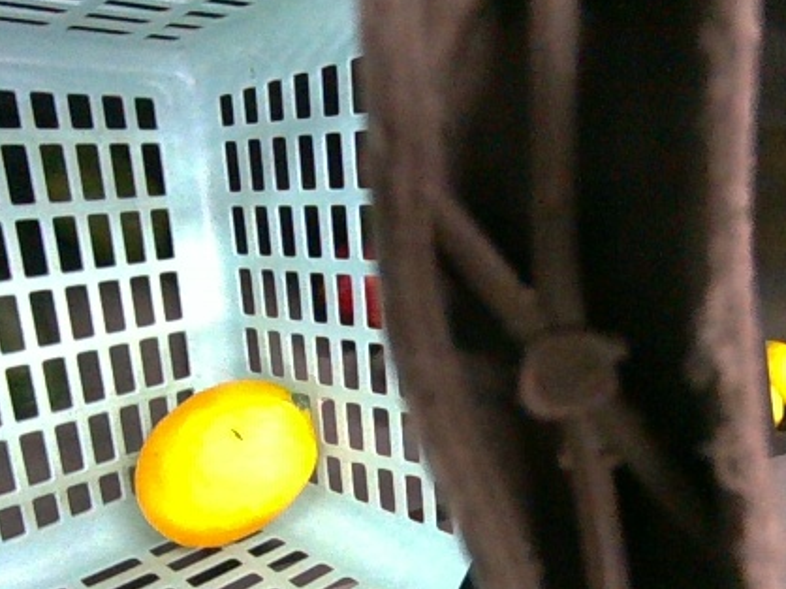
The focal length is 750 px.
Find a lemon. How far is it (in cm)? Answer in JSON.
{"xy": [222, 461], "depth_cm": 30.6}
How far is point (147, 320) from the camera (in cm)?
31.8
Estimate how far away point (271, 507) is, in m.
0.32
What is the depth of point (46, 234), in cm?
28.6
